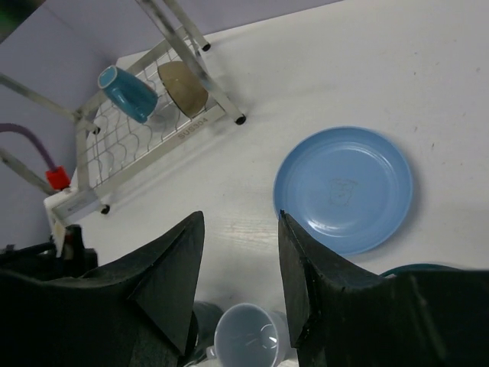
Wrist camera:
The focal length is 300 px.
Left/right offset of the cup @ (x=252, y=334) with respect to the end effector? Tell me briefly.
Close to 0.3 inches to the right.
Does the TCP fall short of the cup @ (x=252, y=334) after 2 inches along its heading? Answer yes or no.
No
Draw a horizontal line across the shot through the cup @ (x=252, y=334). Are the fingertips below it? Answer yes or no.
No.
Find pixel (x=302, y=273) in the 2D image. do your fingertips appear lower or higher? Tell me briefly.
The fingertips are higher in the 2D image.
